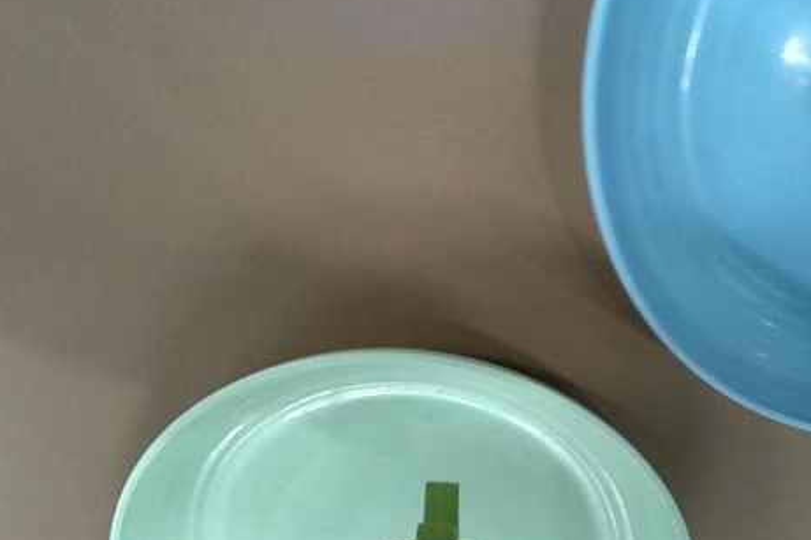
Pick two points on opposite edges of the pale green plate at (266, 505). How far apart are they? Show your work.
Actual size ≈ 17.6 cm
Edges: (118, 506), (674, 507)
Apparent size = √((674 - 118)² + (507 - 506)²) = 556 px
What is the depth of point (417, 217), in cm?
20.2
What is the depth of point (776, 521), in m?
0.248
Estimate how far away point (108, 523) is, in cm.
25.3
